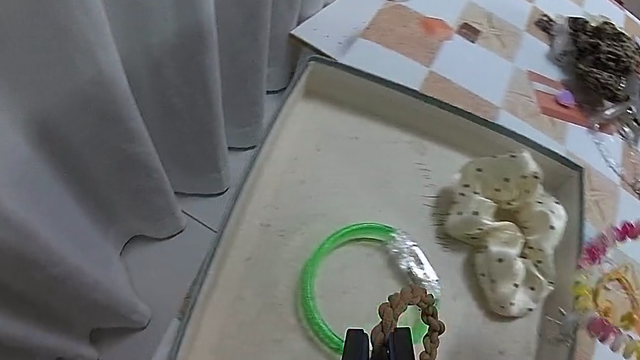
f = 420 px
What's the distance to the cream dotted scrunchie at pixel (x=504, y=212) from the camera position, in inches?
~10.0 inches
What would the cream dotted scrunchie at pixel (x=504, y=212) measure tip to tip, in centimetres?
~9.7 centimetres
